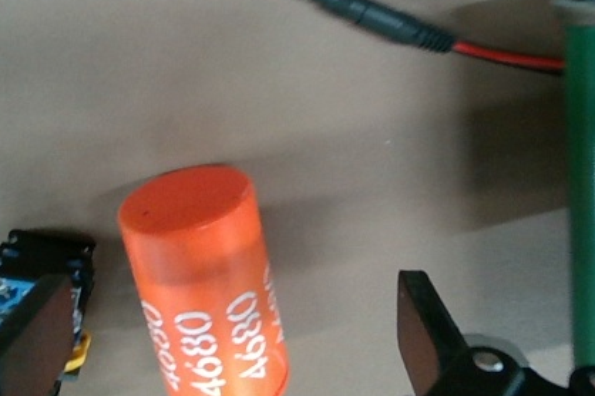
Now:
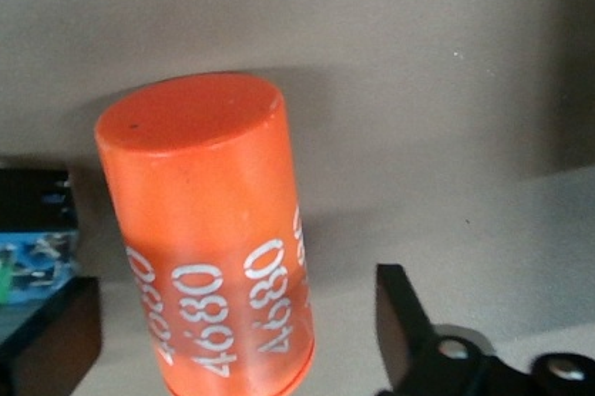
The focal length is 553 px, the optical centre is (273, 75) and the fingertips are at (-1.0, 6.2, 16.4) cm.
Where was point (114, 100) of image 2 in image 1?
[129, 190]
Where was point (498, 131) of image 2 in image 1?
[427, 198]
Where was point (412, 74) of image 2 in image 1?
[354, 158]
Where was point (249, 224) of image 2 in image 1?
[229, 281]
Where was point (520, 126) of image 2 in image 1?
[443, 193]
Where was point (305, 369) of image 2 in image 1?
[281, 391]
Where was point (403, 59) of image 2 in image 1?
[346, 147]
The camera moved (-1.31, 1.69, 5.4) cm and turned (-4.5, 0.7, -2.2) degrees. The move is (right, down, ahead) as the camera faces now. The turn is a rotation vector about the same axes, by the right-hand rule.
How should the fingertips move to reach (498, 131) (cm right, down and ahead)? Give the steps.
In image 1: (427, 198)
Lens distortion: small
With the camera's turn undone = (427, 198) rotated by (4.5, -0.7, 2.2) degrees = (414, 158)
Shift in x = 414 - 498 = -84 px
Pixels from centre = 414 - 273 = 141 px
Depth = (focal length * move right - pixels from centre * move ahead) / shift = (553 * (-1.31) - 141 * 5.4) / (-84) = (-724.43 - 761.4) / (-84) = -1485.83 / (-84) = 17.7 cm
Right of the camera = (x - centre x) * depth / focal length = (498 - 273) * 17.7 / 553 = 7.2 cm
Down from the camera = (y - centre y) * depth / focal length = (131 - 75) * 17.7 / 553 = 1.8 cm
From the fingertips = (right, down, depth) - fingertips = (7.2, 1.8, 17.7) - (-1.0, 6.2, 16.4) = (8.2, -4.4, 1.3) cm
Between the fingers? no
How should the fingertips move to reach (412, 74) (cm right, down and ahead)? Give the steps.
In image 1: (354, 158)
Lens distortion: small
With the camera's turn undone = (354, 158) rotated by (4.5, -0.7, 2.2) degrees = (344, 117)
Shift in x = 344 - 412 = -68 px
Pixels from centre = 344 - 273 = 71 px
Depth = (focal length * move right - pixels from centre * move ahead) / shift = (553 * (-1.31) - 71 * 5.4) / (-68) = (-724.43 - 383.4) / (-68) = -1107.83 / (-68) = 16.3 cm
Right of the camera = (x - centre x) * depth / focal length = (412 - 273) * 16.3 / 553 = 4.1 cm
Down from the camera = (y - centre y) * depth / focal length = (74 - 75) * 16.3 / 553 = 0.0 cm
From the fingertips = (right, down, depth) - fingertips = (4.1, 0.0, 16.3) - (-1.0, 6.2, 16.4) = (5.1, -6.2, -0.1) cm
Between the fingers? no
